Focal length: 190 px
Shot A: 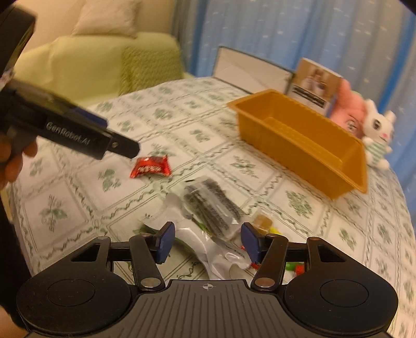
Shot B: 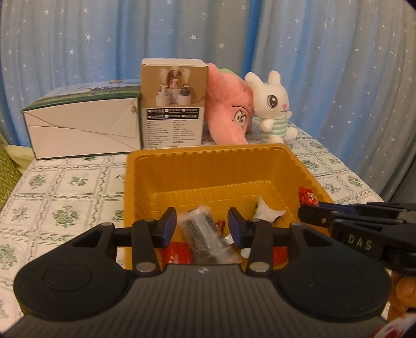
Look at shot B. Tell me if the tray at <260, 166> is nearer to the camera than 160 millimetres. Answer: No.
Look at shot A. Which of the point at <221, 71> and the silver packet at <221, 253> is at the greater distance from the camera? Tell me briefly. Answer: The point at <221, 71> is the farther one.
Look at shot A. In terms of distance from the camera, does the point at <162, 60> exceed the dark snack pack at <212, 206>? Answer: Yes.
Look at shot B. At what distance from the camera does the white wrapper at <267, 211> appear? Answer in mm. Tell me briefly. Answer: The camera is 266 millimetres from the white wrapper at <267, 211>.
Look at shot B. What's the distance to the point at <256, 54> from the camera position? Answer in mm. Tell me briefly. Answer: Roughly 532 millimetres.
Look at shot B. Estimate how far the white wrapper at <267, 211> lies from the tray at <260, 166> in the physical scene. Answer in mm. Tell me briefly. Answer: Looks like 92 millimetres.
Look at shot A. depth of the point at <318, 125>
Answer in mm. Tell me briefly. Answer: Roughly 390 millimetres from the viewpoint.
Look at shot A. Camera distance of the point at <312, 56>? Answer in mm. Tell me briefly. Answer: 669 millimetres, roughly.
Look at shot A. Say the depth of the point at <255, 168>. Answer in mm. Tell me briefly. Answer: The camera is 303 millimetres from the point at <255, 168>.
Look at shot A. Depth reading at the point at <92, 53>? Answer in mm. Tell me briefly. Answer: That's 850 millimetres.
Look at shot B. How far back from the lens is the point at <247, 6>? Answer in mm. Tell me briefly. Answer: About 427 millimetres from the camera.
